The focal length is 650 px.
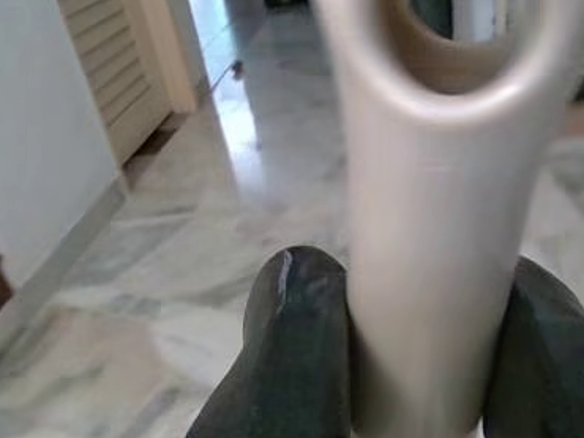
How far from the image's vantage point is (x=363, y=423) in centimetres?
8.6

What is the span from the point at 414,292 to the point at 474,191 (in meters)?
0.014

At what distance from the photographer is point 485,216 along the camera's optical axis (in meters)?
0.066

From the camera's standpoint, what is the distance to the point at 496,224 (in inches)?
2.65

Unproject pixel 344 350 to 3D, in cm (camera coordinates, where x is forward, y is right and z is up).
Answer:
(7.4, 0.6, -1.5)

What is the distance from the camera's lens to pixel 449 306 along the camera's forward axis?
72 mm

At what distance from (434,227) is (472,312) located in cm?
1.3

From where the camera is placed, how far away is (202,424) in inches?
2.74

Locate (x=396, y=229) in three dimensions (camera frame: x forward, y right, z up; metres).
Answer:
(0.069, 0.011, -0.001)

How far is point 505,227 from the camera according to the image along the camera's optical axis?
68 millimetres

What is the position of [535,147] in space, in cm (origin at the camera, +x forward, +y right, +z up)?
(6.3, 2.5, 0.7)

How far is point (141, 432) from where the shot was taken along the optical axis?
1.103 meters

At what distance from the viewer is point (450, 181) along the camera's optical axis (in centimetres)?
6.3

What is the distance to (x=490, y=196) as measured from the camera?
0.212 feet
